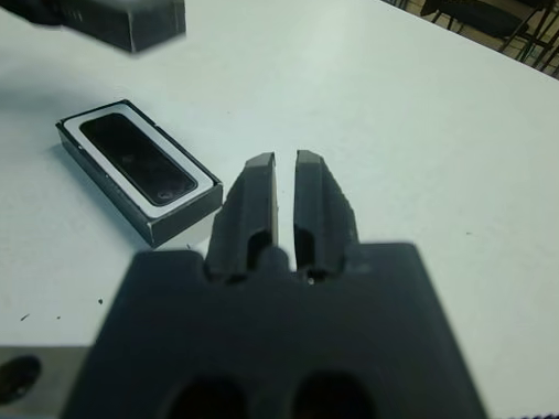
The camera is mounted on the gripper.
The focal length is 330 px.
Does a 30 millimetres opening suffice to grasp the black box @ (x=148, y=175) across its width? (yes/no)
No
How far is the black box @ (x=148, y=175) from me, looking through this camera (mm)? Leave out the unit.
190
